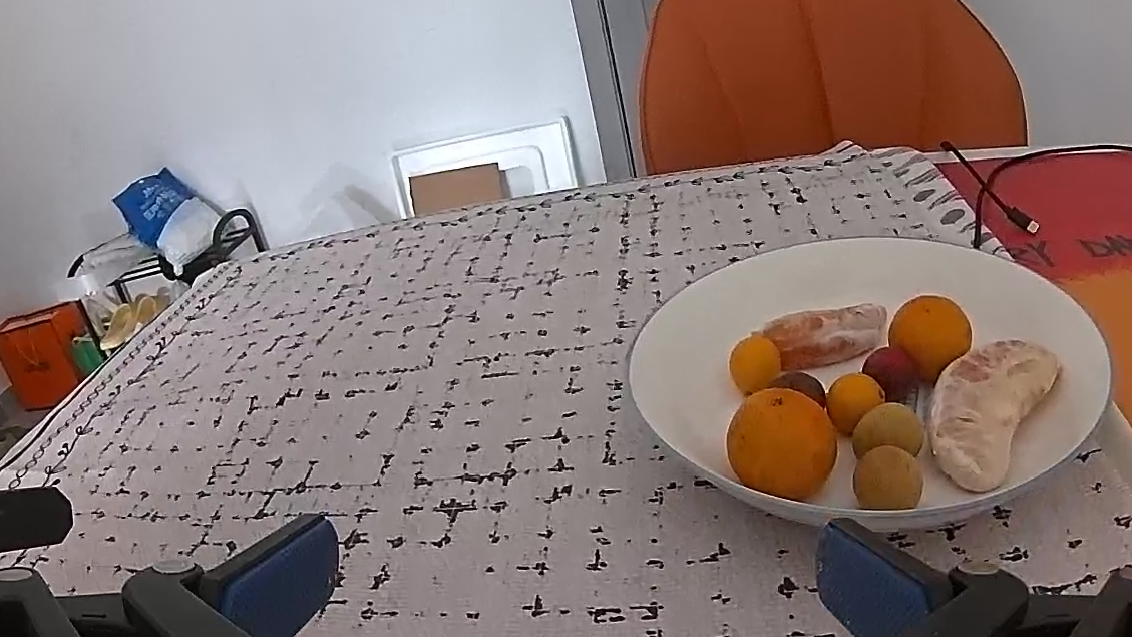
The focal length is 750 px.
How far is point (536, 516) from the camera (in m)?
0.30
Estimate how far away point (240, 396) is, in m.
0.43
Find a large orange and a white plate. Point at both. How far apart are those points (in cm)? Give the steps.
Large orange: at (782, 438), depth ~ 25.4 cm
White plate: at (682, 388), depth ~ 31.7 cm
Offset across the image ~ 3.0 cm
Depth offset = 31.7 - 25.4 = 6.3 cm
Distance = sqrt(offset across the image**2 + depth offset**2) = sqrt(3.0**2 + 6.3**2) = 7.0 cm
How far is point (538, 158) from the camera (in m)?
1.84
